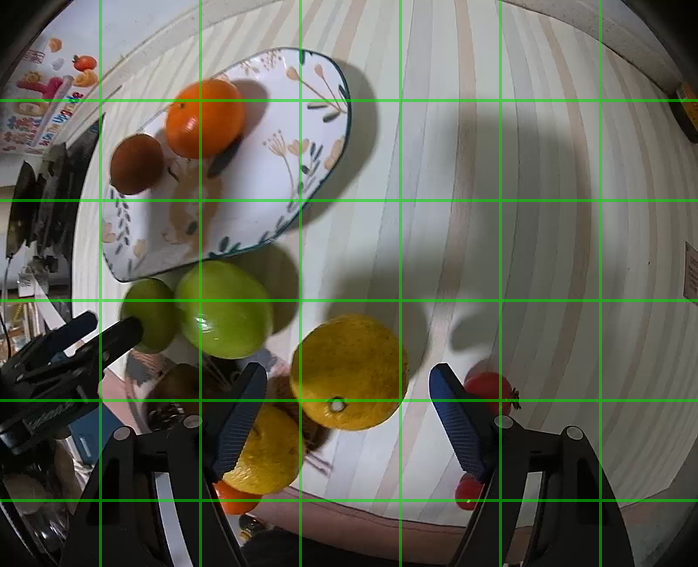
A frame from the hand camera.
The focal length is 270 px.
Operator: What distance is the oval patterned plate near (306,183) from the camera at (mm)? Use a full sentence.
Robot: Measured from the camera, the oval patterned plate near (306,183) is 141 millimetres away.
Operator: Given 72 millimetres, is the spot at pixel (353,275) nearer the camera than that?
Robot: no
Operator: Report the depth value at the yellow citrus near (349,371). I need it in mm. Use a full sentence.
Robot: Looking through the camera, the yellow citrus near (349,371) is about 106 millimetres away.
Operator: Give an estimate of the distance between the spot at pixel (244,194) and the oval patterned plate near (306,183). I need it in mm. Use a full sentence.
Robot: The spot at pixel (244,194) and the oval patterned plate near (306,183) sit about 49 millimetres from each other.
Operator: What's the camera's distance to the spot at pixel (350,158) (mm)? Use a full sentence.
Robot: In this image, the depth of the spot at pixel (350,158) is roughly 150 millimetres.
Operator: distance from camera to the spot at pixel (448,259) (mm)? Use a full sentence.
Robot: By my estimate, the spot at pixel (448,259) is 140 millimetres from the camera.
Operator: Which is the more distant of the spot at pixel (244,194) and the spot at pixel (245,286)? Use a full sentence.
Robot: When the spot at pixel (244,194) and the spot at pixel (245,286) are compared by camera distance, the farther is the spot at pixel (244,194).
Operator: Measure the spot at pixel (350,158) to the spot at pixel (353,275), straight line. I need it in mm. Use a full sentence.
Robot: The vector from the spot at pixel (350,158) to the spot at pixel (353,275) has a length of 72 millimetres.
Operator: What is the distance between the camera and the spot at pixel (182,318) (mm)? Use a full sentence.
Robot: The range from the camera to the spot at pixel (182,318) is 132 millimetres.
